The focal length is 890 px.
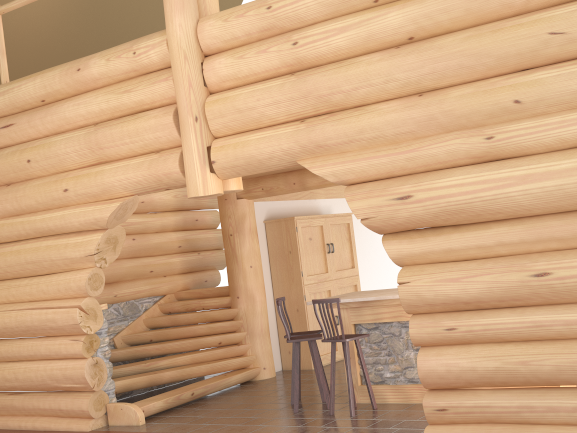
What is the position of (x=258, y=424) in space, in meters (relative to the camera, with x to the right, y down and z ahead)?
(-0.34, 2.34, 9.87)

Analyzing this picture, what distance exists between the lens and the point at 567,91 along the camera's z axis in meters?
7.37

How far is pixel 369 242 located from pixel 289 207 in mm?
2710

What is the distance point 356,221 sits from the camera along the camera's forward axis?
1669cm

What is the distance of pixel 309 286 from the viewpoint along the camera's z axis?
45.8ft

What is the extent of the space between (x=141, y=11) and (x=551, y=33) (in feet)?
29.3

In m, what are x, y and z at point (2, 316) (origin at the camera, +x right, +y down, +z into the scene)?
(-3.72, 1.30, 11.36)

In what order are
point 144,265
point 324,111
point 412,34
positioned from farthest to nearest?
point 144,265
point 324,111
point 412,34

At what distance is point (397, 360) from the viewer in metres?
10.2

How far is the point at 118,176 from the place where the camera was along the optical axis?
33.5ft

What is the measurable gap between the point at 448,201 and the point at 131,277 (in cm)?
665

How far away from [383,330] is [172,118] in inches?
135

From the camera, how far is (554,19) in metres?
7.43

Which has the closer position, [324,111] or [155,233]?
[324,111]

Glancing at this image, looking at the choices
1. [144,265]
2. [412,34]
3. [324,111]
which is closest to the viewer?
[412,34]

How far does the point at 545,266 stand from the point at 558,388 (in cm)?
106

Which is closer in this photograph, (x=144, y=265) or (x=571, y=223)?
(x=571, y=223)

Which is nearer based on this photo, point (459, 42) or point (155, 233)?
point (459, 42)

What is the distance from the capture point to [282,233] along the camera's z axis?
45.9 feet

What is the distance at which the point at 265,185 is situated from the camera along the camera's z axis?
13.1m

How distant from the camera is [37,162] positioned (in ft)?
36.0

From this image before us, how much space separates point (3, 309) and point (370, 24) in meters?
6.21

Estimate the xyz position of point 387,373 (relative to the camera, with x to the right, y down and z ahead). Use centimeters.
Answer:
(116, 183, 1035)
